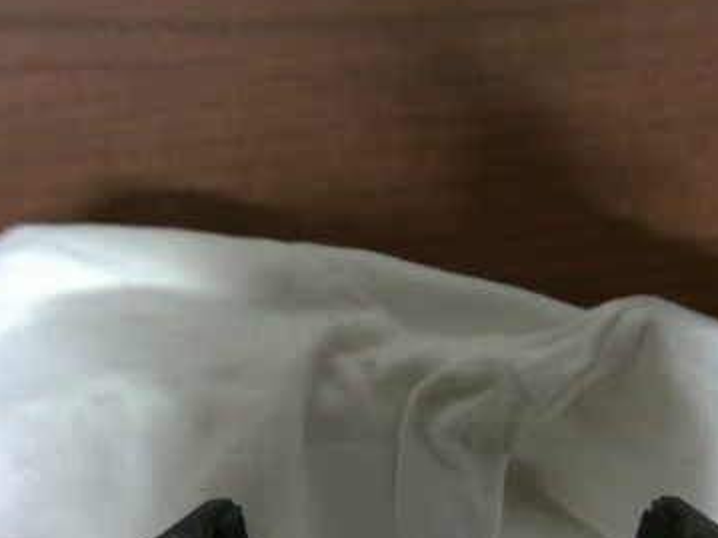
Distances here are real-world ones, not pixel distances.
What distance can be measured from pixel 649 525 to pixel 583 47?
127 mm

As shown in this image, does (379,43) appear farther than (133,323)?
Yes

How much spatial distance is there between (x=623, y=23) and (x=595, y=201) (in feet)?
0.17

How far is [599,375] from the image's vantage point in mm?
136

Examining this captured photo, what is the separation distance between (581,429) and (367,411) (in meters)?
0.05

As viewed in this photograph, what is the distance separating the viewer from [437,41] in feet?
0.58

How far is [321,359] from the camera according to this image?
144 millimetres

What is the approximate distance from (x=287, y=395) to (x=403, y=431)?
26 millimetres

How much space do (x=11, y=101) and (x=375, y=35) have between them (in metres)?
0.10

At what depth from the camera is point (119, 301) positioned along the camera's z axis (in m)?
0.15

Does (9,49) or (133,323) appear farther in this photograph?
(9,49)

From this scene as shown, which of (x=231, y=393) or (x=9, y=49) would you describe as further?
(x=9, y=49)

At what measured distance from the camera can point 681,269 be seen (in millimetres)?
150

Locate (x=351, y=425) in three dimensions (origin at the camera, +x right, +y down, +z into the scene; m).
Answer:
(-0.001, 0.033, 0.139)

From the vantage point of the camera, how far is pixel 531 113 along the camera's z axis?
0.546 ft

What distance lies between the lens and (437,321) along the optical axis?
148 mm

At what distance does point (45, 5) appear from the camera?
0.659ft

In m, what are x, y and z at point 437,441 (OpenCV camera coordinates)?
(0.017, 0.037, 0.135)

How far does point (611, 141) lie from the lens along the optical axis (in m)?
0.16

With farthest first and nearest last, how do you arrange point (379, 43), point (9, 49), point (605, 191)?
point (9, 49) → point (379, 43) → point (605, 191)

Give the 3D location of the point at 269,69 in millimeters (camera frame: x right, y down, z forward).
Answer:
(-24, -54, 183)

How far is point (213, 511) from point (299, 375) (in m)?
0.06

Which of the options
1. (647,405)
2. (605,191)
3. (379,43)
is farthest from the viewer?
(379,43)
